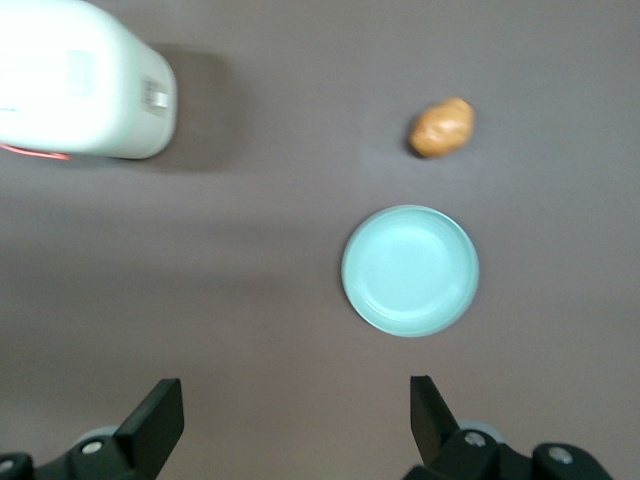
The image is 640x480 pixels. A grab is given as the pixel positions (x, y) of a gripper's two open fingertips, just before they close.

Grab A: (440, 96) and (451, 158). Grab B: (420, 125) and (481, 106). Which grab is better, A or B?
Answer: A

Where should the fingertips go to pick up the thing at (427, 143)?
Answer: [[426, 104], [454, 156]]

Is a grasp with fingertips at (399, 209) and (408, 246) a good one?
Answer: No

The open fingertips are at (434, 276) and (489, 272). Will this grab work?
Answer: Yes

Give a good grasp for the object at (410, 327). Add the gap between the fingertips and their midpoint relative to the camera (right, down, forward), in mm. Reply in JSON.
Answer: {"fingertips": [[340, 281], [397, 273]], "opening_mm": 90, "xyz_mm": [69, 57, 604]}

